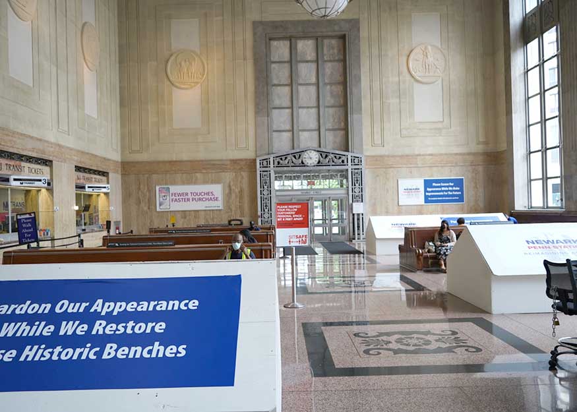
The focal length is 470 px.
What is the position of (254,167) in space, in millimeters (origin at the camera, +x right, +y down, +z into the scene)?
(-1553, -1767, 21609)

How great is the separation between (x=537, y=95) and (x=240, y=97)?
12.7 metres

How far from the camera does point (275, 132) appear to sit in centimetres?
2192

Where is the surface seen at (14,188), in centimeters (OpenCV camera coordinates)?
(-748, -47, 1275)

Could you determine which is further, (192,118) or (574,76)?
(192,118)

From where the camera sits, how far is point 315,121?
22.0 metres

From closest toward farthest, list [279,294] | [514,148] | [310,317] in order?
[310,317]
[279,294]
[514,148]

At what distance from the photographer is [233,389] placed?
2230 millimetres

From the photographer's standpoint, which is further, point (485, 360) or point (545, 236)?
point (545, 236)

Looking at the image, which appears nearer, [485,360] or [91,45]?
[485,360]

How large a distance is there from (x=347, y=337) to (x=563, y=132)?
14.5 metres

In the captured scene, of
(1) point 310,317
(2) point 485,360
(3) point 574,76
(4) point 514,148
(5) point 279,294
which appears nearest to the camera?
(2) point 485,360

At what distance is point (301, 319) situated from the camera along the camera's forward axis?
682 cm

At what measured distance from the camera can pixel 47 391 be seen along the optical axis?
224 cm

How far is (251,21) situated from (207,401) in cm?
2162

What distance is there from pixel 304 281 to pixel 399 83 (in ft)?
47.4

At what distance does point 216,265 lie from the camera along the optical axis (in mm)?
2822

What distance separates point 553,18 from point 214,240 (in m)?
15.6

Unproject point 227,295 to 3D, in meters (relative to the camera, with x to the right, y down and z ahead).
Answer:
(-0.34, 0.51, 2.64)

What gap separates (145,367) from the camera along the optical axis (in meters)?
2.30

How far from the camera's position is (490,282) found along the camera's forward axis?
6.81 m

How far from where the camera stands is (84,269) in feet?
9.20

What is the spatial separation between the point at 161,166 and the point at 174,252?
15381 mm
